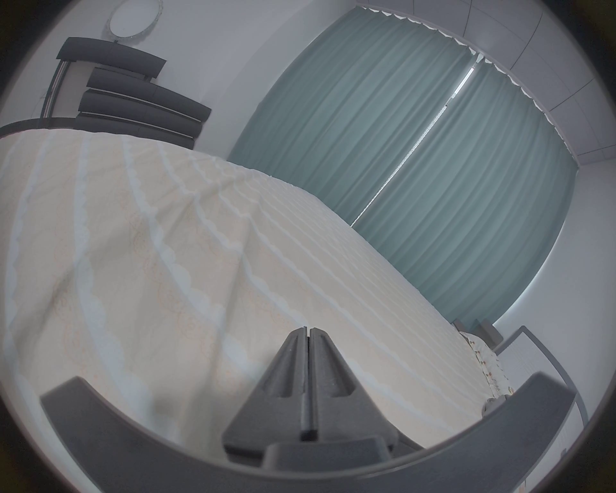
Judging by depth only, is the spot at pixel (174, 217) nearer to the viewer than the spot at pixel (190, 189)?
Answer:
yes
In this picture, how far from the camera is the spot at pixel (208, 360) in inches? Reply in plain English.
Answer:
Estimated at 3.3 inches.
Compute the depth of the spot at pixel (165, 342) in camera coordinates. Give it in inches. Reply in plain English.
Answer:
Maybe 3.0 inches.
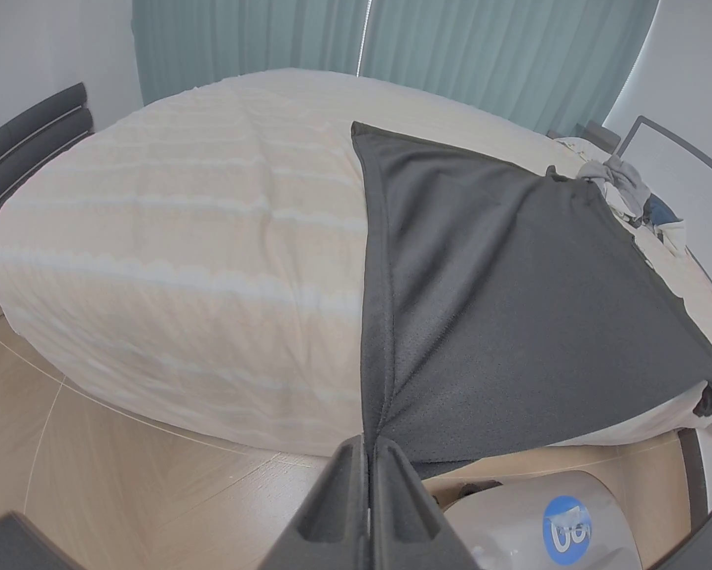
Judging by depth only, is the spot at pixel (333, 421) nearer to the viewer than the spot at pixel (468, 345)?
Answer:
no
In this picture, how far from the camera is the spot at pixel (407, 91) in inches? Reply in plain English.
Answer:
Estimated at 36.8 inches.
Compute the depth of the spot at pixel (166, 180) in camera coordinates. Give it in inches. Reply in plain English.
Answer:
Maybe 8.5 inches.
